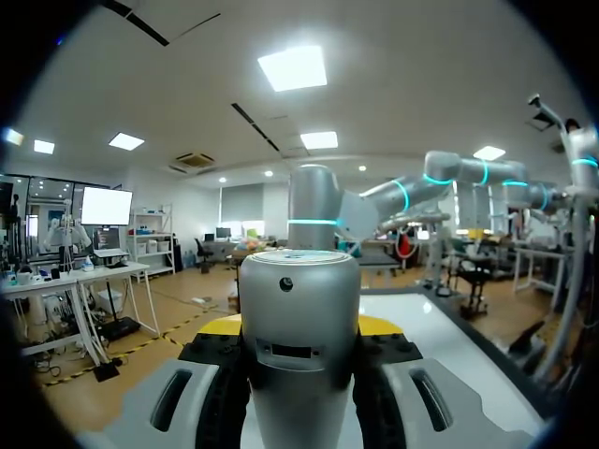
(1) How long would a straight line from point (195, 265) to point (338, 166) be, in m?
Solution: About 4.756 m.
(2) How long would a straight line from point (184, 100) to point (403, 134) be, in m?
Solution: About 3.314 m.
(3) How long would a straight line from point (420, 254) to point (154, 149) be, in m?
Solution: About 6.305 m.
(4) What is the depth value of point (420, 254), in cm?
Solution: About 435.9 cm.
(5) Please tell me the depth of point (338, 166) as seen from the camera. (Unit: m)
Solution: About 4.404 m.
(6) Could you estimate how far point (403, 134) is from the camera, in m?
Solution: About 2.776 m.
